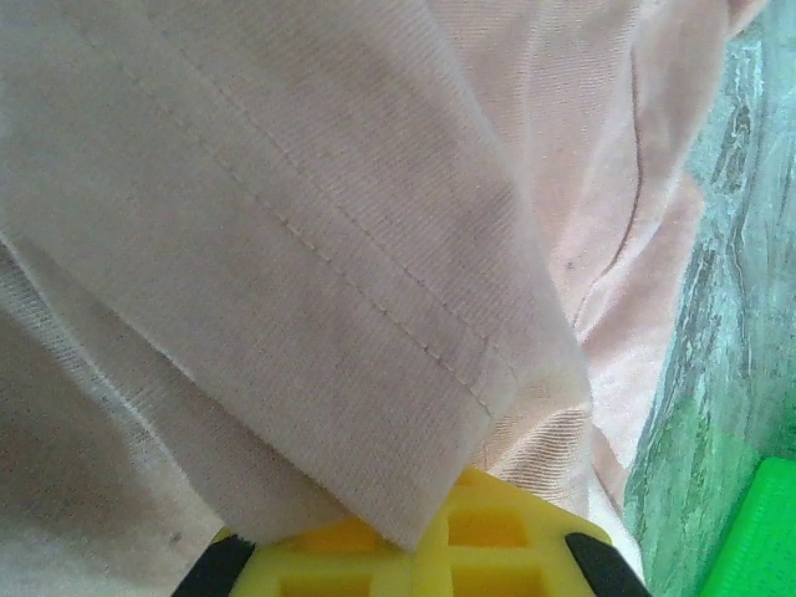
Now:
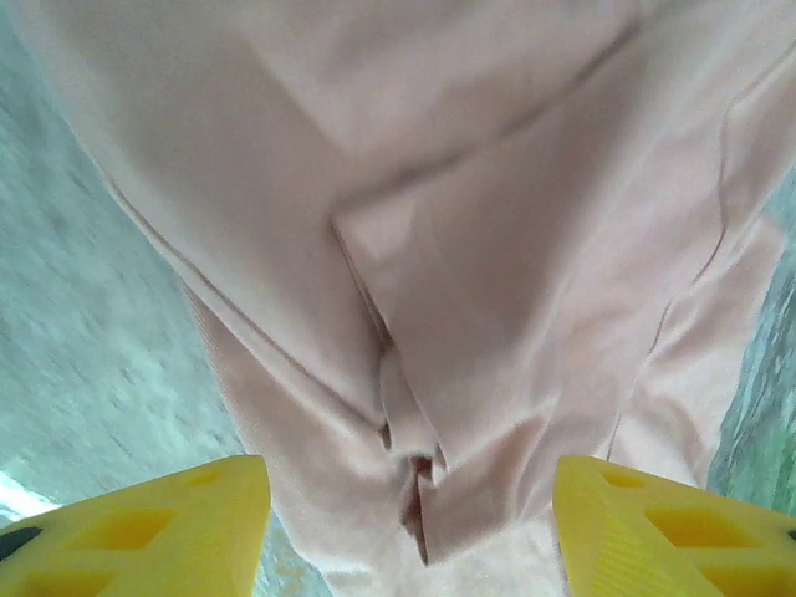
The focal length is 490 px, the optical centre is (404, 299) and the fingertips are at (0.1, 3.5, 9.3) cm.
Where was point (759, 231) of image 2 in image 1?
[679, 188]
